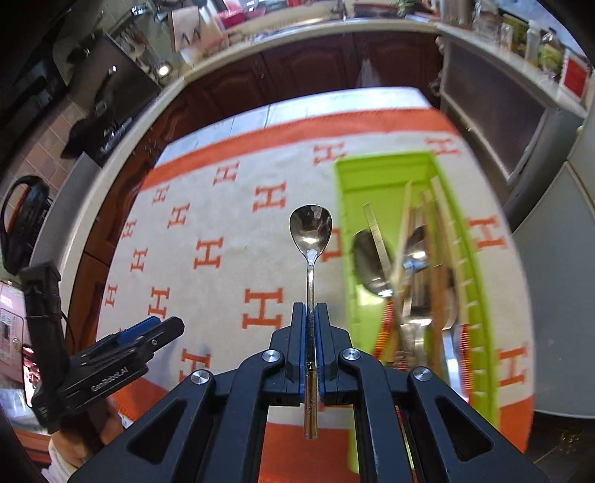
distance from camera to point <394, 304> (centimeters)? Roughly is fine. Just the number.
18
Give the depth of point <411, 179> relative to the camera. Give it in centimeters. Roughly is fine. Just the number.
25
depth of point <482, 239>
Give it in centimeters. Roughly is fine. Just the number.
20
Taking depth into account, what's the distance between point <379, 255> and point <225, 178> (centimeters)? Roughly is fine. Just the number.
28
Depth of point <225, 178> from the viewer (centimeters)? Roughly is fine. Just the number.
35
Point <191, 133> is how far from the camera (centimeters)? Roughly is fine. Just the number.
77
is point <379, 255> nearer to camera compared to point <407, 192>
Yes
